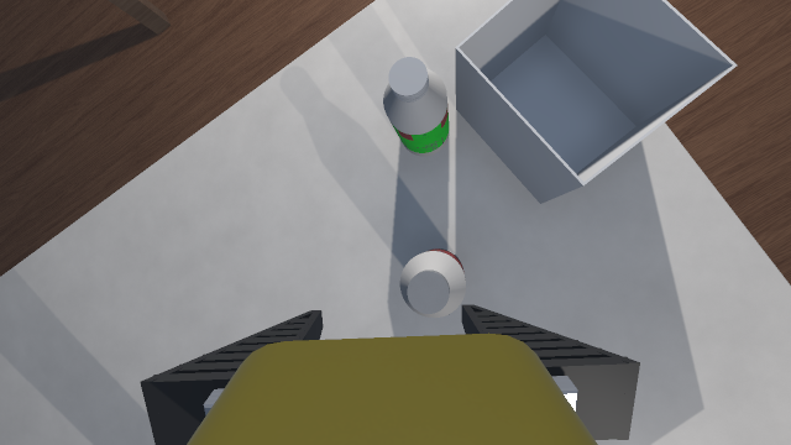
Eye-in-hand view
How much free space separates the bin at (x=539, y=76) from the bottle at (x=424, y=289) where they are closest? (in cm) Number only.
10.5
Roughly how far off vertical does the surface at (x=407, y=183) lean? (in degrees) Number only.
90
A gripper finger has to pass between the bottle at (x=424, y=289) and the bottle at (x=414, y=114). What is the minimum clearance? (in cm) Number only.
10.6
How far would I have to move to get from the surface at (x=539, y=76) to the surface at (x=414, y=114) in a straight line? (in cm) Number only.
18.1
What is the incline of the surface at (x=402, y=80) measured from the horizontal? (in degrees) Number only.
0
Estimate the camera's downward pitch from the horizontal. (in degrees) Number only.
79
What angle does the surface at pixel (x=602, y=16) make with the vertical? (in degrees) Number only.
0
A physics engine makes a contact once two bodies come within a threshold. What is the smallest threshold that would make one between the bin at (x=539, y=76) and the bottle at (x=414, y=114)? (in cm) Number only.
1.5
